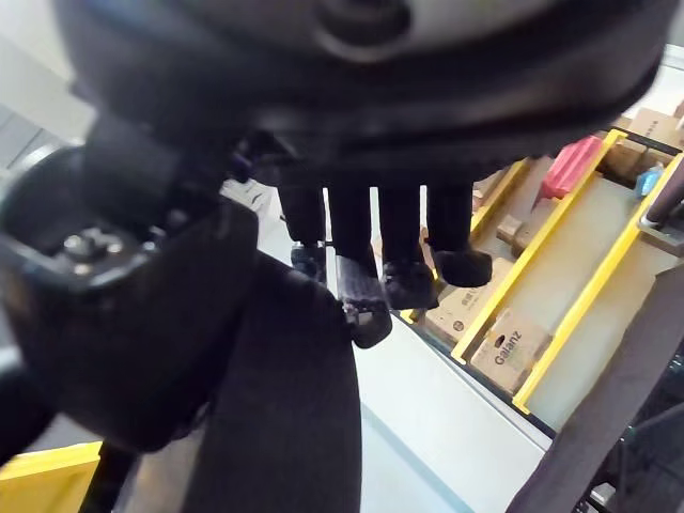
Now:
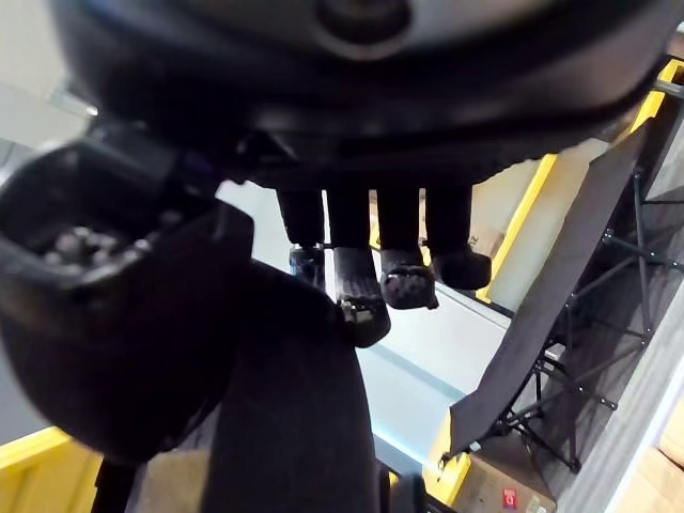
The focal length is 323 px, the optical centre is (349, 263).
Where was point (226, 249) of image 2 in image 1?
on the gripper
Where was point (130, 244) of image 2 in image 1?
on the gripper
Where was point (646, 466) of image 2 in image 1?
out of view
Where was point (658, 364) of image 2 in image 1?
out of view
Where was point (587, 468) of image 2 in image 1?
out of view
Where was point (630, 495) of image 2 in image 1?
out of view
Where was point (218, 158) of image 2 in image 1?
on the gripper
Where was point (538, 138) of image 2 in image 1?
on the gripper
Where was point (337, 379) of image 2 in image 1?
on the gripper
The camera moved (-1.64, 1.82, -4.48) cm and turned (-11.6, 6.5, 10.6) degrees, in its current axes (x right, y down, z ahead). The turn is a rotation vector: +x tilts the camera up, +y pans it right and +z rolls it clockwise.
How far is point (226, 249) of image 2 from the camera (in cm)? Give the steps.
Match in image 1: it moves with the camera, so can't triangulate
Estimated depth: about 5.9 cm
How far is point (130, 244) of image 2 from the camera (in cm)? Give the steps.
Match in image 1: it moves with the camera, so can't triangulate
Estimated depth: about 4.5 cm
